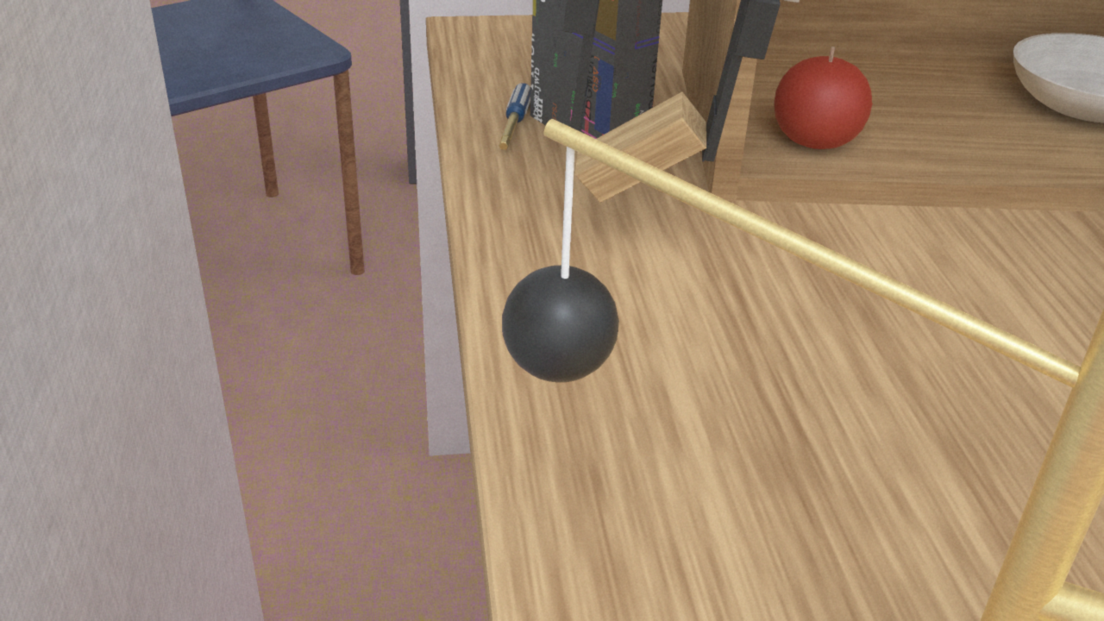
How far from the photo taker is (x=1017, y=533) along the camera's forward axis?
1.013 feet

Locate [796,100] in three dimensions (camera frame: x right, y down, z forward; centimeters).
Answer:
(16.5, -14.2, 74.4)

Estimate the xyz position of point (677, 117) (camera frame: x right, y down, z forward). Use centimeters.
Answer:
(6.8, -10.5, 60.0)

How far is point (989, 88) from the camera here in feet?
2.86

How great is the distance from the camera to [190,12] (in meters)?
2.09

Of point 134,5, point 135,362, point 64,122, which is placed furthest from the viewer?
point 134,5

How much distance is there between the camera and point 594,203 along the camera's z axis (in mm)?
738

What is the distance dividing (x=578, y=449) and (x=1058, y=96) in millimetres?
495

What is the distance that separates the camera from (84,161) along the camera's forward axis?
751 millimetres

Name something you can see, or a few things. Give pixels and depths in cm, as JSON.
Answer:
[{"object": "ball", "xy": [560, 323], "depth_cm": 35.4}, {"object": "screwdriver", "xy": [515, 111], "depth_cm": 82.4}]

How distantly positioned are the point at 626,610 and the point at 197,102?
1.55 meters

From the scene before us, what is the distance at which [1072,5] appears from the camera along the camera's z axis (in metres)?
0.89

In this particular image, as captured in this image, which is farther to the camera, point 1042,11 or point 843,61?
point 1042,11

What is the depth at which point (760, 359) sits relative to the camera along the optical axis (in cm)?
60.5

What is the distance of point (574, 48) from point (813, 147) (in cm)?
18.0

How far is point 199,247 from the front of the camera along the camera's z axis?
2267 mm

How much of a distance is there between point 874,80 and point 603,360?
1.962 ft
